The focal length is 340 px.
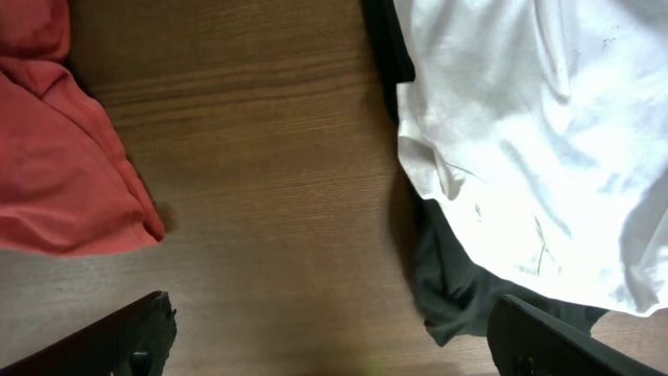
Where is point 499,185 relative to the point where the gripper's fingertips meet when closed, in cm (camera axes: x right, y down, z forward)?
(10.2, -3.6, 10.9)

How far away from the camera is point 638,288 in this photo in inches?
9.81

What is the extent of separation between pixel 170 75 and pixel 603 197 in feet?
1.109

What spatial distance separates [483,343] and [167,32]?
0.390 m

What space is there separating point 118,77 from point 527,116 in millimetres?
301

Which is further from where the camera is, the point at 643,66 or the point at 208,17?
the point at 208,17

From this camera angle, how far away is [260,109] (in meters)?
0.272

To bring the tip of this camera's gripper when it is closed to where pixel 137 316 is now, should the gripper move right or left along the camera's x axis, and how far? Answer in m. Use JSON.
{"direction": "left", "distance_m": 0.045}

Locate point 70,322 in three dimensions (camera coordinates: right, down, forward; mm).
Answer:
(-277, 144, 357)

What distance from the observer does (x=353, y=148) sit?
0.904 ft

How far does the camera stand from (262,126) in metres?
0.276

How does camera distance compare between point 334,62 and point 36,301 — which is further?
point 36,301

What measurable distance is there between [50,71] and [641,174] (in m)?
0.452

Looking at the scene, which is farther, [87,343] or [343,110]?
[343,110]

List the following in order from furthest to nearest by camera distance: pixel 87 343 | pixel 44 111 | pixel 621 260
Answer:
pixel 44 111, pixel 621 260, pixel 87 343

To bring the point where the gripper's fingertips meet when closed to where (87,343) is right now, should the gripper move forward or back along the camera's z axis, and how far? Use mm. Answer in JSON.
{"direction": "back", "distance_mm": 31}

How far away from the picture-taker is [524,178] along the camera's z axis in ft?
0.678

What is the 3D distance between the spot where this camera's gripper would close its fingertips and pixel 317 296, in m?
0.237

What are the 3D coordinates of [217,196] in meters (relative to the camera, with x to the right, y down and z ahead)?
(-0.100, 0.009, 0.299)

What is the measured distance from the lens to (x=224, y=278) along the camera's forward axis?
12.76 inches

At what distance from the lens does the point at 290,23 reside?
25.0 centimetres

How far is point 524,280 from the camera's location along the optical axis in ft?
0.848

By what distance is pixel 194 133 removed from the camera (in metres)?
0.282

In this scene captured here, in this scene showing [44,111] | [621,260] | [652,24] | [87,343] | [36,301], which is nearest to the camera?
[87,343]

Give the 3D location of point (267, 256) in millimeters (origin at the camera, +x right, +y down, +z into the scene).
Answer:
(-58, 64, 313)

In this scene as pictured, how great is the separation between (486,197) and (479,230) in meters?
0.034

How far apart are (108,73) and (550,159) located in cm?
33.6
